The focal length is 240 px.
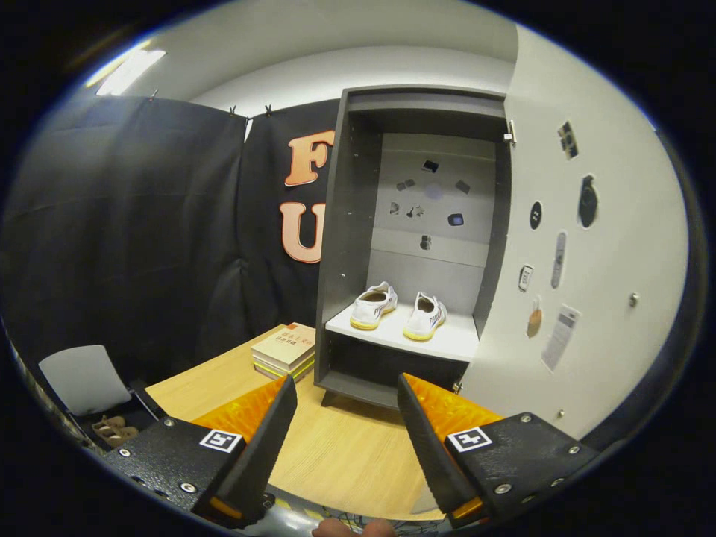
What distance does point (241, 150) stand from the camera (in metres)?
1.144

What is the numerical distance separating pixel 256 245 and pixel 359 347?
31.60 inches

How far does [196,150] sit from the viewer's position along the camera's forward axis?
0.897 meters

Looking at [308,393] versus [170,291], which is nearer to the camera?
[308,393]

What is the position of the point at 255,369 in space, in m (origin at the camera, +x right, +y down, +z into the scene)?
(-0.341, 0.387, 0.702)

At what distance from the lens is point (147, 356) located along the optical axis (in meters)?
0.766

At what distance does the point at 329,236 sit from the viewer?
0.512 meters

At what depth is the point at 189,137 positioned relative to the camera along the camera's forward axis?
0.832 meters

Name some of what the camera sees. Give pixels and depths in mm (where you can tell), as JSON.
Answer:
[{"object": "wooden table", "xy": [338, 455], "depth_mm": 402}, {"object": "dark grey shoe cabinet", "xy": [338, 245], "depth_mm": 561}, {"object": "grey chair", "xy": [83, 382]}]

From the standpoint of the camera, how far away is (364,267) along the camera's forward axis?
30.06 inches

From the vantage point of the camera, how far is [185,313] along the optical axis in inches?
38.48

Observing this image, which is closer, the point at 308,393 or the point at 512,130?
the point at 512,130

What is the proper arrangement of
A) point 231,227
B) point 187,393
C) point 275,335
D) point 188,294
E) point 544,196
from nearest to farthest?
point 544,196 → point 187,393 → point 275,335 → point 188,294 → point 231,227

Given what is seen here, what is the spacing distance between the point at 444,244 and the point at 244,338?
116.4 centimetres

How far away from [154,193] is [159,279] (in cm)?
45.5

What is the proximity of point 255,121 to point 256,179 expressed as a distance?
48.5 cm

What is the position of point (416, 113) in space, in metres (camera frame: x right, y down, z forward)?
(0.150, -0.438, 0.474)

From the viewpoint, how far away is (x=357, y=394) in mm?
515
